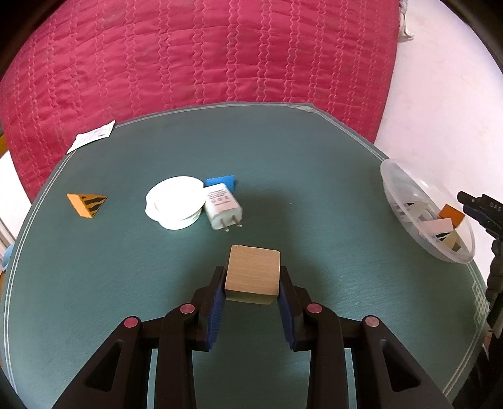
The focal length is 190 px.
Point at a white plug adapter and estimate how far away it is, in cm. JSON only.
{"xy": [223, 206], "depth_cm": 17.8}
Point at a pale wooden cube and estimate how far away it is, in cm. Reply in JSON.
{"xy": [254, 267], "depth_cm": 10.7}
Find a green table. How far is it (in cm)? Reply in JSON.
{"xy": [314, 188], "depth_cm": 24.1}
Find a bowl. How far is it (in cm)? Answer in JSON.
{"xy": [408, 188], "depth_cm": 27.3}
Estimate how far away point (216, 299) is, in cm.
8.4
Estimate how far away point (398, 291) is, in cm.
14.6
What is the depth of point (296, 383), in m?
0.099
